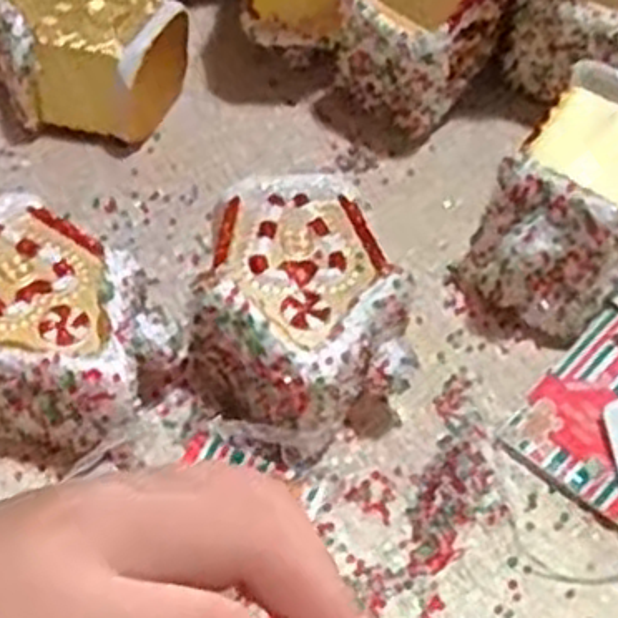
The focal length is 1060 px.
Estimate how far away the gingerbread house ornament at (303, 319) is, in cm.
34.1
